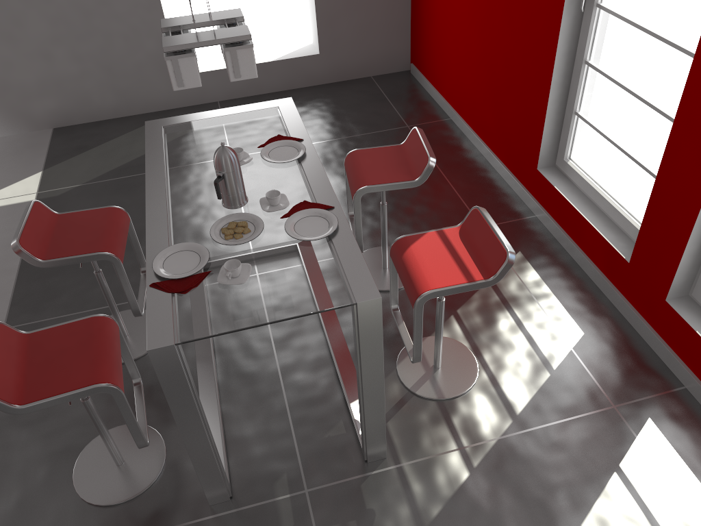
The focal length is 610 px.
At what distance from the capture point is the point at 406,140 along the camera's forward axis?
3.40m

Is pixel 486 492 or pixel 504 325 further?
pixel 504 325

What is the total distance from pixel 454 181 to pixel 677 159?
187 cm

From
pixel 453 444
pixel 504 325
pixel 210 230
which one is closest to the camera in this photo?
pixel 210 230

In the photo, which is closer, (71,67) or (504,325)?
(504,325)

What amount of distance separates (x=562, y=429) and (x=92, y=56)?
471cm

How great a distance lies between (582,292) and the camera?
3.49 m

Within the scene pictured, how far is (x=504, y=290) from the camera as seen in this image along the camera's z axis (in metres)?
3.54

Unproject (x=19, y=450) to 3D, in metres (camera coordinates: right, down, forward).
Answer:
(-1.57, 0.89, 2.89)

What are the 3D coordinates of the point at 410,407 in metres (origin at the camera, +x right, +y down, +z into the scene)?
(0.29, 0.70, 2.95)

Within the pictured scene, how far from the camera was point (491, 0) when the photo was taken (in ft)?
13.4

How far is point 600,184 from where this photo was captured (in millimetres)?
3532

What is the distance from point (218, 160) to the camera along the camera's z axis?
2430mm

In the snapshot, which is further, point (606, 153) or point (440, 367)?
point (606, 153)

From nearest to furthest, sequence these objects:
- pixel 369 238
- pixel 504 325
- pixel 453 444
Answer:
pixel 453 444 < pixel 504 325 < pixel 369 238

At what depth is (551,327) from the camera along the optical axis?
3295mm

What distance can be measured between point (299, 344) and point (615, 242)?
6.00 ft

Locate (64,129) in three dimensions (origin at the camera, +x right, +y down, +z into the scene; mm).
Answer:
(-2567, -1193, 5440)

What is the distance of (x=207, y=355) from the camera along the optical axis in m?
3.23

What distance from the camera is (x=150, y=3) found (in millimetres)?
5052

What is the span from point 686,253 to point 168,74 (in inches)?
175

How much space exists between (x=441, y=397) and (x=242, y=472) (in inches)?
39.4

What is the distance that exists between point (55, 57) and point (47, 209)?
2.72m
